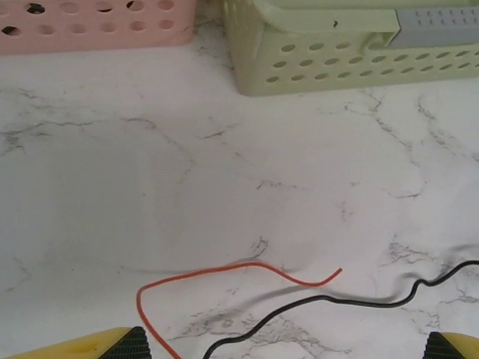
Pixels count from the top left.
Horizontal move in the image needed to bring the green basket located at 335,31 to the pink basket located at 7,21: left.
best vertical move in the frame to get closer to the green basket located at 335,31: up
